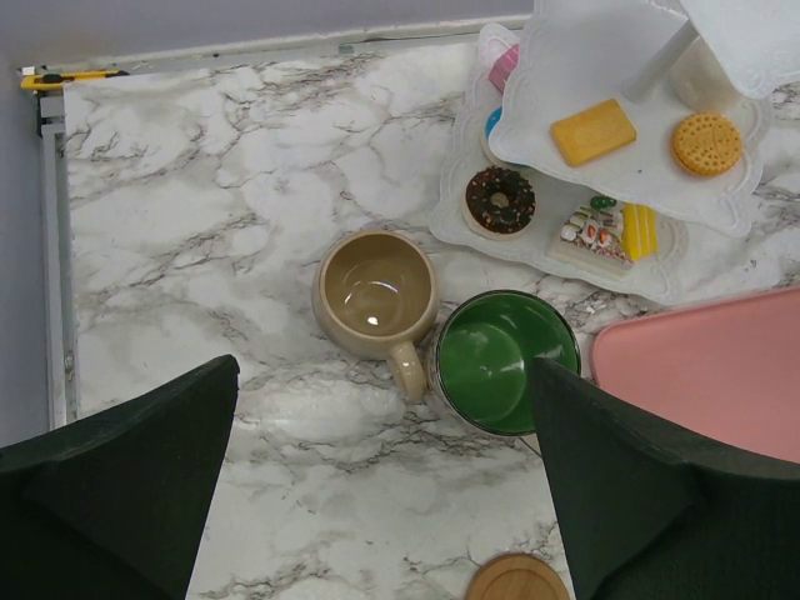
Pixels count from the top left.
The z-distance from the camera to the beige mug near (376, 291) is 0.432 meters.
The orange cookie near (706, 143) has a width of 0.051 meters.
Checking the chocolate donut near (500, 199) against the orange cookie near (706, 143), the farther from the camera turns out to be the chocolate donut.
The 3D distance between the beige mug near (376, 291) and the yellow slice near (594, 131) comes to 0.213 meters.
